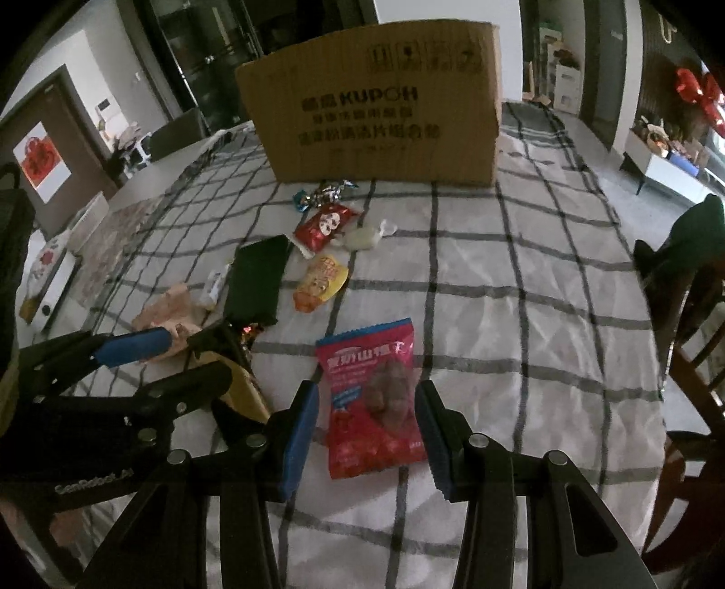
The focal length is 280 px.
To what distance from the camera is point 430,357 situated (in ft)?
0.500

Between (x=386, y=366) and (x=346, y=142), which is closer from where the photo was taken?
(x=386, y=366)

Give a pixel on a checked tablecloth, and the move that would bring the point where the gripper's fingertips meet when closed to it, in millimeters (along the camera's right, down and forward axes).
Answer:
[521, 317], offset (93, -33, 23)

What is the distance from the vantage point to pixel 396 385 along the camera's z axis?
12.1 cm

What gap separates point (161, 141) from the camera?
26.14 inches

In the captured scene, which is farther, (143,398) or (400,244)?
(400,244)

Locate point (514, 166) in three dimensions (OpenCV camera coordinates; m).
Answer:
(0.153, -0.151, 0.233)

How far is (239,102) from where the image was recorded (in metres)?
1.244

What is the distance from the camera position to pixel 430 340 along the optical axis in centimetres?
15.8

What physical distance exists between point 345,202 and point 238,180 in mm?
202

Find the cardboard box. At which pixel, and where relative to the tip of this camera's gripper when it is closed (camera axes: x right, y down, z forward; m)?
(372, 104), offset (0.003, -0.200, 0.048)

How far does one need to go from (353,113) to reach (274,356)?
19.9 centimetres

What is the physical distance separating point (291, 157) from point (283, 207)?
5.4cm

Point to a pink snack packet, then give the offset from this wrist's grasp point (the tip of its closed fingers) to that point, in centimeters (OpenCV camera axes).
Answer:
[369,399], offset (0.0, 0.2, -0.9)

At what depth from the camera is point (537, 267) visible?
0.168 meters

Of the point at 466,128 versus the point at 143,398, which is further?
the point at 466,128

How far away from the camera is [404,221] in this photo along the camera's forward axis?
21.4 cm

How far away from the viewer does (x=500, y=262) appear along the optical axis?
0.579 feet

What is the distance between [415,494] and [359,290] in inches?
5.12

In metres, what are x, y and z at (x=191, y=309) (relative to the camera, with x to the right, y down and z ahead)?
(-0.145, -0.002, 0.199)
